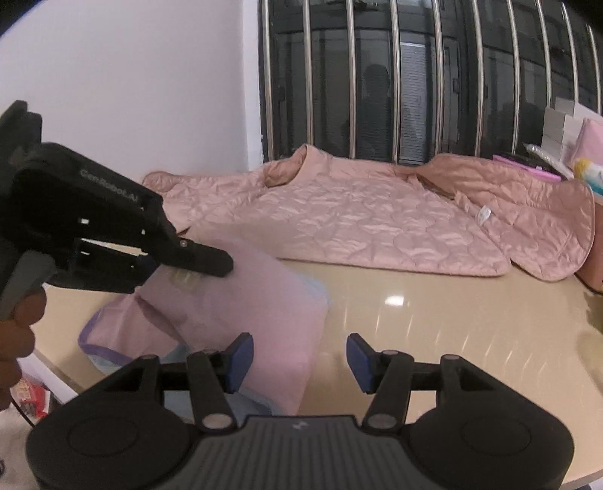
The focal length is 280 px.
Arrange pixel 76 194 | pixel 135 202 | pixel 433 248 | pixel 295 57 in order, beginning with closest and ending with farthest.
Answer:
pixel 76 194 < pixel 135 202 < pixel 433 248 < pixel 295 57

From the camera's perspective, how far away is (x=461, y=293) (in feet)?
0.962

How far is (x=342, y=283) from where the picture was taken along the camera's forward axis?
322mm

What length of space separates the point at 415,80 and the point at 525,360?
0.837 metres

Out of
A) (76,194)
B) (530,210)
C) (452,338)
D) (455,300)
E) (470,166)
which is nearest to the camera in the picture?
(76,194)

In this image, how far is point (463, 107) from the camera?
0.691 metres

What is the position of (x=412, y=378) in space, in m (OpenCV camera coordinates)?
(0.033, 0.032, 0.076)

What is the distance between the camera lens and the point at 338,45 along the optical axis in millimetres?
668

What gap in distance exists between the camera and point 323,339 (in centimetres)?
24.6

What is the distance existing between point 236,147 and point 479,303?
2.937ft

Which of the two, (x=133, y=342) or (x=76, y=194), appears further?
(x=133, y=342)

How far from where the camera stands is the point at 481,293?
29.2cm

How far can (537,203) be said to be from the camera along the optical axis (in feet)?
1.419

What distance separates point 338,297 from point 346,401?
0.129 meters

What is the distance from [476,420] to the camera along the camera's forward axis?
49 millimetres

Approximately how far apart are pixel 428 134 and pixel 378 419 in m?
0.911

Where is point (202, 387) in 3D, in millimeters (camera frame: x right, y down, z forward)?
(-27, 32, 70)

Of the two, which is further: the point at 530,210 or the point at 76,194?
the point at 530,210

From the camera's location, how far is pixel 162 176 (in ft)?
1.872

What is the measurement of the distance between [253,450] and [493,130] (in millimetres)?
976

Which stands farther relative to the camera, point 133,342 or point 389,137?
point 389,137

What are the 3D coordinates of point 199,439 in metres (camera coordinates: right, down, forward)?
(-0.022, 0.035, 0.049)

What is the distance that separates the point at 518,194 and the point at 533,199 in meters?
0.042
